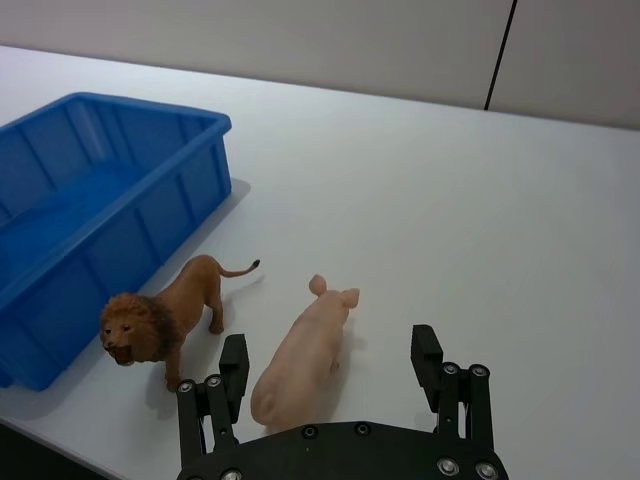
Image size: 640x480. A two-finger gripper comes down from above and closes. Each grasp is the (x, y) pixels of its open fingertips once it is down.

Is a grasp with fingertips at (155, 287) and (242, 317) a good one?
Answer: Yes

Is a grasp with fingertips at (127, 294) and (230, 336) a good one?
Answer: Yes

